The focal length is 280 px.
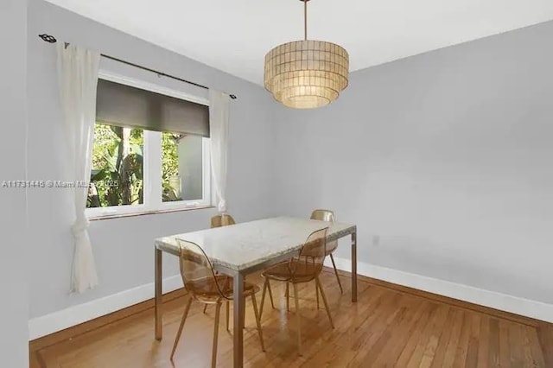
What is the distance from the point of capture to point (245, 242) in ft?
6.88

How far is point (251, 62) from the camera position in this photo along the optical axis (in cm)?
327

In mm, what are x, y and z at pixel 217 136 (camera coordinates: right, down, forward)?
(-704, -570, 3344)

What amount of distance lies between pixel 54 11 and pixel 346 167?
316cm

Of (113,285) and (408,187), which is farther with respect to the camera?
(408,187)

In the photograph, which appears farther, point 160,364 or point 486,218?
point 486,218

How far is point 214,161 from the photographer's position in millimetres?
3348

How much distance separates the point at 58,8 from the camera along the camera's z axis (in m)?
2.20

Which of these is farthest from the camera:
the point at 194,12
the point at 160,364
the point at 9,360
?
the point at 194,12

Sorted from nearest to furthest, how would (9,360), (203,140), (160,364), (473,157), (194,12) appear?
(9,360), (160,364), (194,12), (473,157), (203,140)

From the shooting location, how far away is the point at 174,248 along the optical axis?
192 cm

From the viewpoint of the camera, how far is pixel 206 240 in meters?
2.12

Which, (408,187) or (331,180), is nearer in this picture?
(408,187)

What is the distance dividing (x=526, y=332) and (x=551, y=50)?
2.33 m

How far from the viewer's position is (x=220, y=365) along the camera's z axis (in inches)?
72.0

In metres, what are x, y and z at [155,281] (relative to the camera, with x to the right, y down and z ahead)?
(-0.90, 0.73, 2.10)

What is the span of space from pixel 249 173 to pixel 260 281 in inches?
56.2

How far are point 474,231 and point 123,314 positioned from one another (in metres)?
3.35

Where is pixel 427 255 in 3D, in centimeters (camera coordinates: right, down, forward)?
(161, 76, 300)

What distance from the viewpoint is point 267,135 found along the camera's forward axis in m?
4.18

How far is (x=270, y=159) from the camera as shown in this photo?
167 inches

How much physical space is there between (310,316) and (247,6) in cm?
263

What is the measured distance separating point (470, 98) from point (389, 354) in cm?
242
